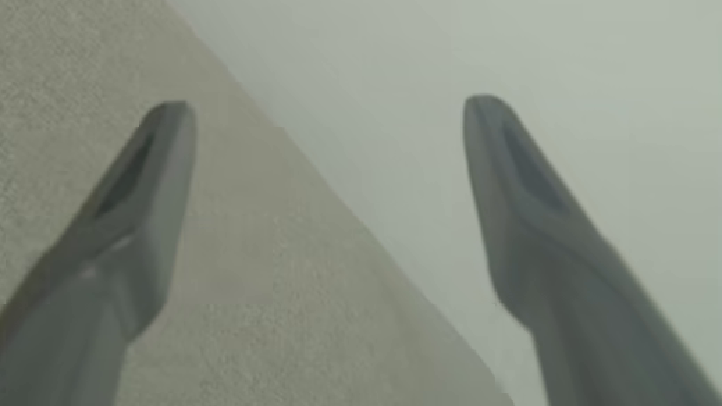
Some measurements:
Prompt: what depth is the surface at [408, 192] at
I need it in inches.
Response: 31.9 inches

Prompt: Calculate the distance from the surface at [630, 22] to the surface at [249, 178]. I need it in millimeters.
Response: 463 millimeters

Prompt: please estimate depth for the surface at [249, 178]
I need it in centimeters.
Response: 41.5 centimeters

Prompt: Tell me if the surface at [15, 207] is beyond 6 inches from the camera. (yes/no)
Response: Yes

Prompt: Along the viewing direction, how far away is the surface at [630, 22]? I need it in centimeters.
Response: 67.6 centimeters

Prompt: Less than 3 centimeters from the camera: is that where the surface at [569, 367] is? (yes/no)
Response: No

